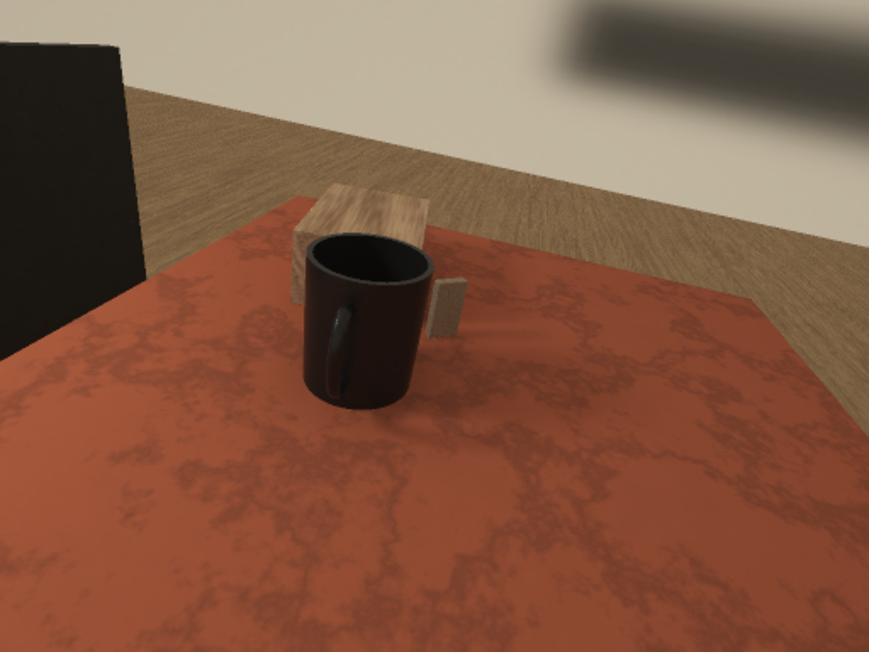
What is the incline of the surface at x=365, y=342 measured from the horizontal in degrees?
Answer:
89
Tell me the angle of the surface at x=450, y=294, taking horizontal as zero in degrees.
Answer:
90
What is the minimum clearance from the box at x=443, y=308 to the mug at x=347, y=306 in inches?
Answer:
2
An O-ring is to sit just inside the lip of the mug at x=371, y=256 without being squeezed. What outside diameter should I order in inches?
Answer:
3
